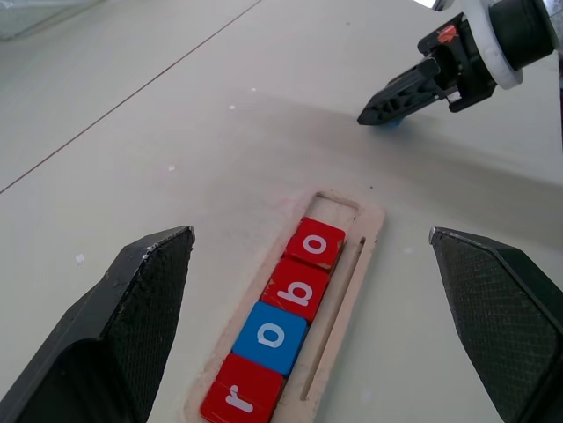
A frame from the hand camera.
I need to know which is nearer the camera, point column 147, row 137 or point column 14, row 60.
Answer: point column 147, row 137
Tell me how far it is between point column 392, row 405 and point column 122, row 207. Report lengths in centimeters.
Answer: 21
Relative to the camera, is point column 102, row 99 farther off than point column 518, row 288? True or false?
Answer: true
what depth is point column 122, row 207 at
Report lengths in centimeters.
Answer: 25
Depth check: which is nearer the camera, point column 392, row 405 or point column 148, row 294?
Answer: point column 148, row 294
Not the pixel distance, the real one: how far is point column 147, row 137 from point column 14, row 60 in centimeters?
Answer: 21
Distance of point column 518, row 288 relative to point column 102, row 99 in centimeters?
Answer: 36
